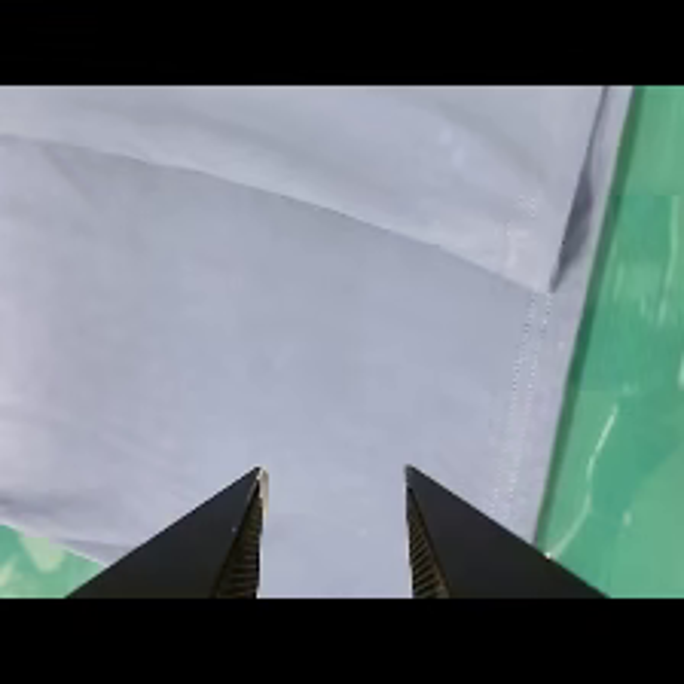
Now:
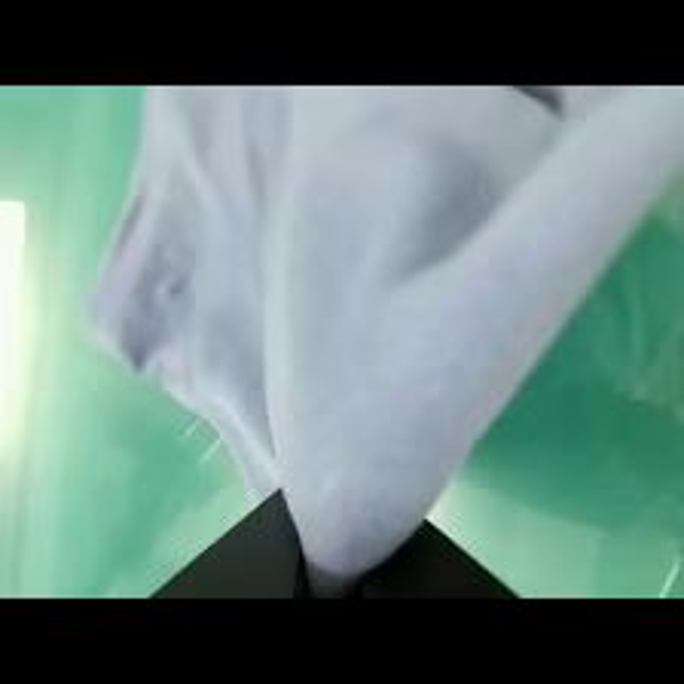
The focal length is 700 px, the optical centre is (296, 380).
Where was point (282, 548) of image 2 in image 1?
on the gripper
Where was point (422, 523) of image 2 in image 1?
on the gripper
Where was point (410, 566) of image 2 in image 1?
on the gripper
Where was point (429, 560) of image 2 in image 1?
on the gripper
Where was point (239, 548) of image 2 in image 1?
on the gripper
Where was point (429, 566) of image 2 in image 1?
on the gripper
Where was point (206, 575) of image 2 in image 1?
on the gripper
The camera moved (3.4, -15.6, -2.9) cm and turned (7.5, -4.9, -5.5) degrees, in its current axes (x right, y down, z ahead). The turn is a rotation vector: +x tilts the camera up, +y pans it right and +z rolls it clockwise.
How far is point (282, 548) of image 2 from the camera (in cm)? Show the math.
In image 1: it moves with the camera, so can't triangulate
Estimated depth ≈ 12.2 cm
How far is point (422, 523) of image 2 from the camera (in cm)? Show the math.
In image 1: it moves with the camera, so can't triangulate
Estimated depth ≈ 13.3 cm
